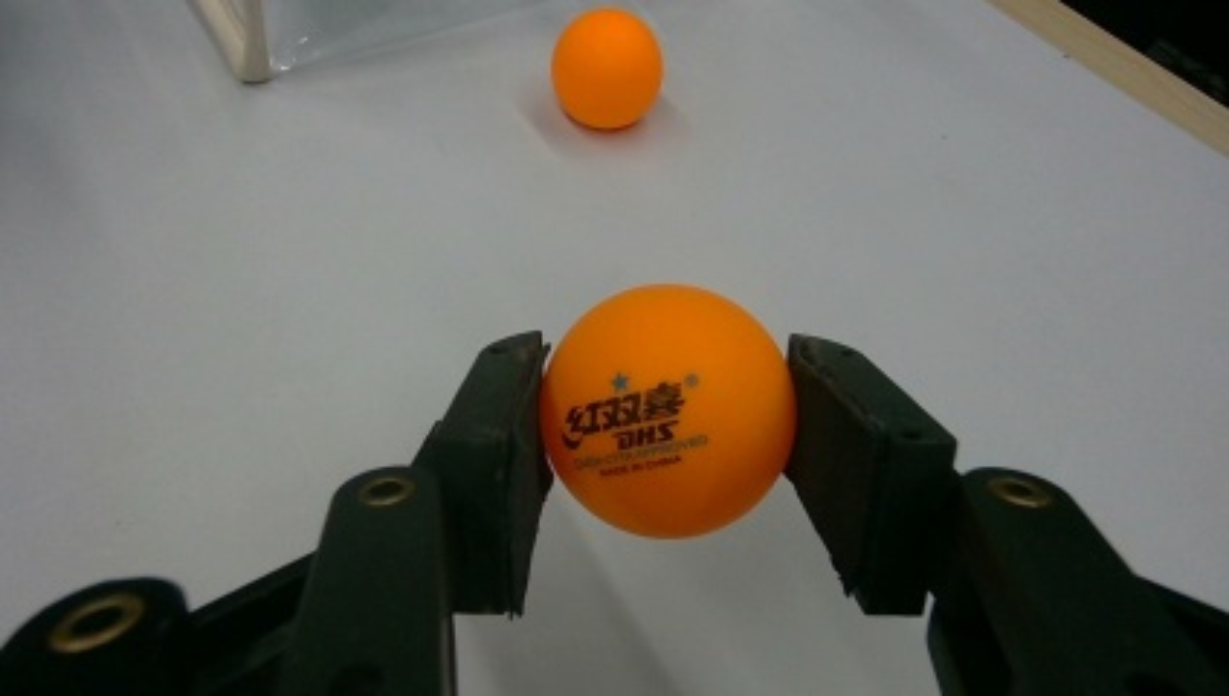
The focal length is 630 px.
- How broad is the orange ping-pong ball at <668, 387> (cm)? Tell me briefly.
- Close to 3.1 cm.
